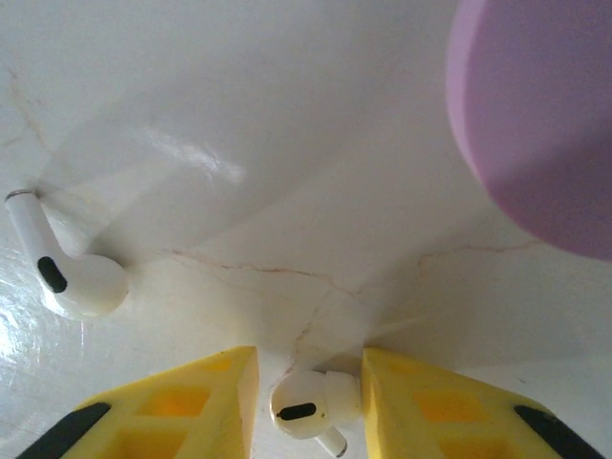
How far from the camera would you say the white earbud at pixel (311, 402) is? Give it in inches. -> Approximately 3.4 in
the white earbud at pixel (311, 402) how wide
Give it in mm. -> Approximately 20 mm
